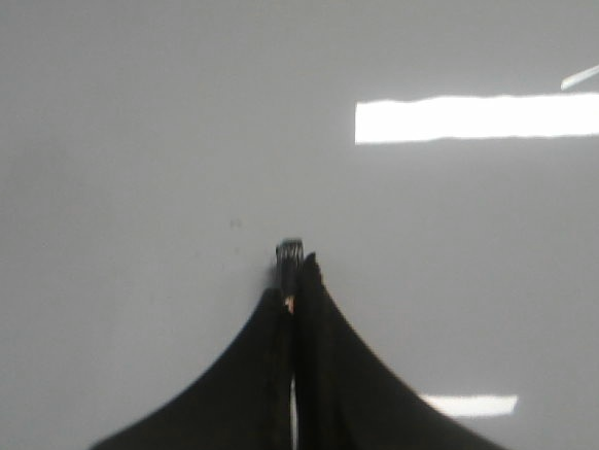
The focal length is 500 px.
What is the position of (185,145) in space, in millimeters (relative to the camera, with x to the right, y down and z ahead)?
(-97, -67, 427)

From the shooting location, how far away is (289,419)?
77mm

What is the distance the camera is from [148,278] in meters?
0.389

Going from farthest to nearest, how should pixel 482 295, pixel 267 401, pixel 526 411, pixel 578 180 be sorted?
pixel 578 180, pixel 482 295, pixel 526 411, pixel 267 401

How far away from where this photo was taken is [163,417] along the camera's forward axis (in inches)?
2.70

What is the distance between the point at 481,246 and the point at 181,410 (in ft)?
1.173

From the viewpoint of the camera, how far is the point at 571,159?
1.361ft

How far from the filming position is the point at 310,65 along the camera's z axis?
449 millimetres

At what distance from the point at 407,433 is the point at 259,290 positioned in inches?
12.72

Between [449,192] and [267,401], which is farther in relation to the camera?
[449,192]

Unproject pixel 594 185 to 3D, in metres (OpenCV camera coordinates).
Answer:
(0.235, -0.031, 0.407)

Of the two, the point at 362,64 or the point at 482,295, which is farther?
the point at 362,64

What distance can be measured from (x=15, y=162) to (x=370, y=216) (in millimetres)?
298

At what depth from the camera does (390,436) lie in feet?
0.212

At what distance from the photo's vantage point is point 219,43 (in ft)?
1.505

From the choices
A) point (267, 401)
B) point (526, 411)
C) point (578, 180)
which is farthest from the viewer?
point (578, 180)

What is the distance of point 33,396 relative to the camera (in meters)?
0.360

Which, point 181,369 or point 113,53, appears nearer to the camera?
point 181,369

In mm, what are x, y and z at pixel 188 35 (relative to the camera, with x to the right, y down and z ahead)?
(-102, -175, 462)

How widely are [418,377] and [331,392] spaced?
0.304 metres

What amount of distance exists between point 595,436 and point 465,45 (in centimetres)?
32.3

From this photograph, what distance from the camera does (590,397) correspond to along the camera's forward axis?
353 millimetres

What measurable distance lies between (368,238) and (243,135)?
138 millimetres
